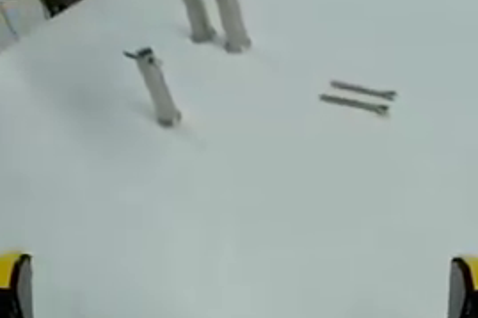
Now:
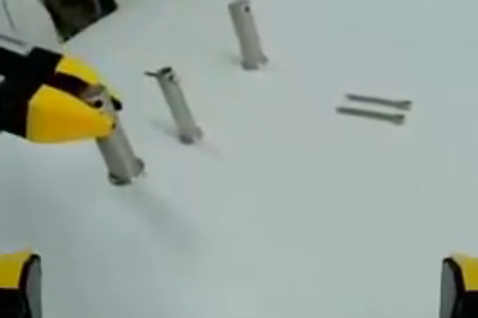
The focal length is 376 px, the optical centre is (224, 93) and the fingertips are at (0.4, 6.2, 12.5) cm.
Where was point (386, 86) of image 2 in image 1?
[372, 77]
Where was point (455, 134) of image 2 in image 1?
[442, 128]
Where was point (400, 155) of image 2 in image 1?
[384, 148]
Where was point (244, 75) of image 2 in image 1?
[227, 58]
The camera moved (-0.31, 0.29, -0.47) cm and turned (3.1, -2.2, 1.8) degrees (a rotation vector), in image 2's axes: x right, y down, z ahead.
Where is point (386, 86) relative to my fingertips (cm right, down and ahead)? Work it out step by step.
Match in image 1: (372, 77)
Lens distortion: too large to triangulate
Depth ≈ 28.4 cm
Right of the camera ≈ 13.0 cm
Down from the camera ≈ -0.6 cm
Offset = (right, down, depth) - fingertips = (13.0, -0.6, 28.4) - (0.4, 6.2, 12.5) = (12.6, -6.8, 15.9) cm
Between the fingers? no
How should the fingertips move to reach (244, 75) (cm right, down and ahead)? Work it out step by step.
Match in image 1: (227, 58)
Lens distortion: small
With the camera's turn undone = (227, 58) rotated by (-3.1, 2.2, -1.8) degrees = (241, 78)
Parallax in x = 241 - 244 = -3 px, too small to triangulate
Depth ≈ 35.6 cm
Right of the camera = (x - centre x) × depth / focal length = (244 - 224) × 35.6 / 376 = 1.9 cm
Down from the camera = (y - centre y) × depth / focal length = (75 - 93) × 35.6 / 376 = -1.7 cm
Offset = (right, down, depth) - fingertips = (1.9, -1.7, 35.6) - (0.4, 6.2, 12.5) = (1.5, -7.9, 23.1) cm
Between the fingers? no
